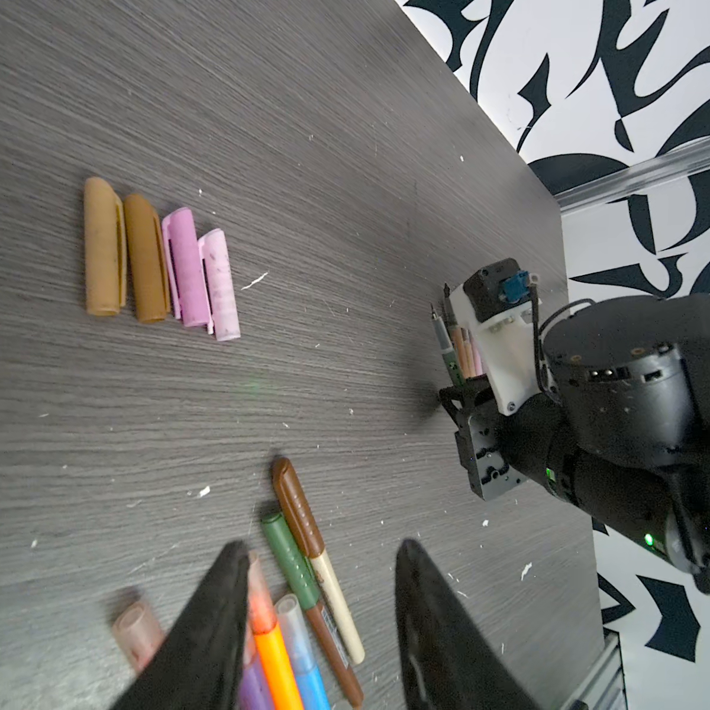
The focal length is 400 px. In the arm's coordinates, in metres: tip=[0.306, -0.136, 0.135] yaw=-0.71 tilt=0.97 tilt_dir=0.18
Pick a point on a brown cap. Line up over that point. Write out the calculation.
Brown cap: at (290, 494)
Where the gripper would land: (129, 506)
Gap right in the picture ≈ 0.086 m
Gap up in the picture ≈ -0.002 m
Picture right, in the arm's axes = (cos(yaw), sin(yaw)) = (cos(-0.71), sin(-0.71)) = (0.758, -0.652)
Picture up, in the arm's axes = (-sin(yaw), cos(yaw)) = (0.652, 0.758)
Move = gap right × picture right + gap up × picture up = 0.086 × (0.758, -0.652) + (-0.002) × (0.652, 0.758) = (0.064, -0.058) m
Goal = tip + move = (0.306, -0.136) + (0.064, -0.058) = (0.370, -0.194) m
Length of the move = √(0.064² + (-0.058)²) = 0.086 m
Lined up before the move (within 0.02 m)? 0.086 ≥ 0.02, so no
